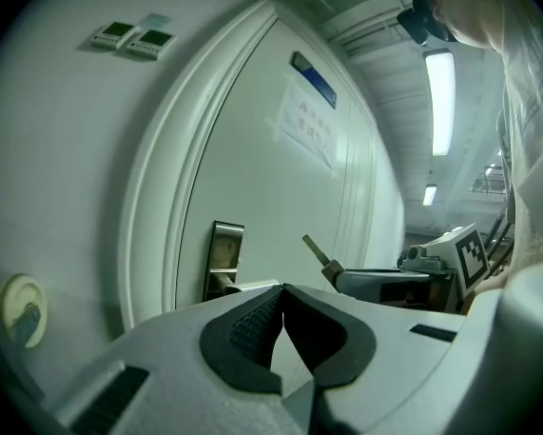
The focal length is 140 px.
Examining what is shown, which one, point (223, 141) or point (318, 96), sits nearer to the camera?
point (223, 141)

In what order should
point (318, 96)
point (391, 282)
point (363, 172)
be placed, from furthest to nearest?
point (363, 172) → point (318, 96) → point (391, 282)

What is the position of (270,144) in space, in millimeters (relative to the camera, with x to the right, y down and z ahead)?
(-3, -195, 357)

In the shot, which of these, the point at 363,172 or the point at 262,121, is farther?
the point at 363,172

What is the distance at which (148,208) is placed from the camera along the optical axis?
19.9cm

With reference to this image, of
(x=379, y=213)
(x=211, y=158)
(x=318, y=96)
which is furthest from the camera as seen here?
(x=379, y=213)

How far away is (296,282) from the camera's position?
0.470 m

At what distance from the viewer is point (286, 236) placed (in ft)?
1.386

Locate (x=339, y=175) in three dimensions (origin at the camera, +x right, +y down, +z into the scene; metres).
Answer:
(0.303, -0.185, 0.585)

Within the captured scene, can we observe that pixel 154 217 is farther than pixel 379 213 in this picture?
No

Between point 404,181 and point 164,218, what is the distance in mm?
3566

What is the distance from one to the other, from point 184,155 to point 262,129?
0.687ft

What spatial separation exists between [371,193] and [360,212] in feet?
0.680

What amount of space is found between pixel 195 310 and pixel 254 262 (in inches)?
11.90

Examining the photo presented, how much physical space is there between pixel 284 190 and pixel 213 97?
0.292m

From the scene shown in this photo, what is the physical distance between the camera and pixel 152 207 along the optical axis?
0.203m

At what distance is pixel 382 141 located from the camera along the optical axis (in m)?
1.182

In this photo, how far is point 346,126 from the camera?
2.010ft

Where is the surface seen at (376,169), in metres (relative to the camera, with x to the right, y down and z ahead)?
(0.744, -0.337, 0.856)

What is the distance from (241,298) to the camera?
90 mm

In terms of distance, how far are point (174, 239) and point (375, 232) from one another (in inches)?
54.24

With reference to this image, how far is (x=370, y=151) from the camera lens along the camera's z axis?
0.838 meters

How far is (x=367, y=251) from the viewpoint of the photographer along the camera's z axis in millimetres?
831
